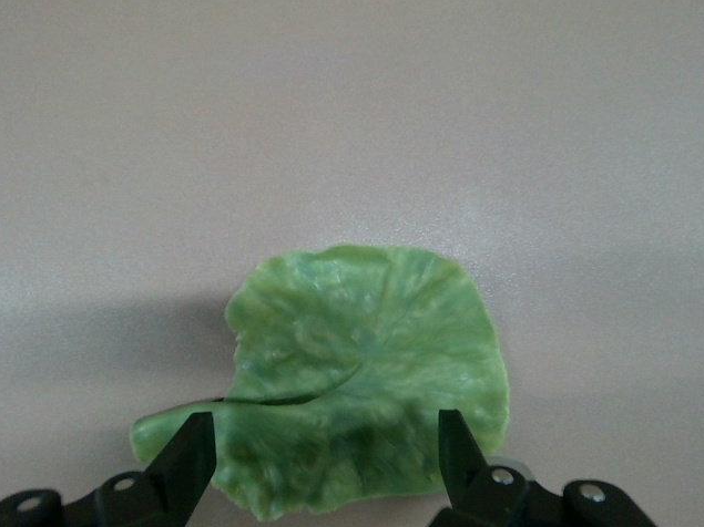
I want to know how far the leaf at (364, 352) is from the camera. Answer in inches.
about 6.8 inches
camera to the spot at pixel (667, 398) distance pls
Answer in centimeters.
about 17.5 centimeters
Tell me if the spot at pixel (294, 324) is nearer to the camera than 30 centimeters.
yes
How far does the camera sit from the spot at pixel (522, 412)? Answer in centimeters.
about 17.4 centimeters
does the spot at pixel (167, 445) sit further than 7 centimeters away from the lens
yes
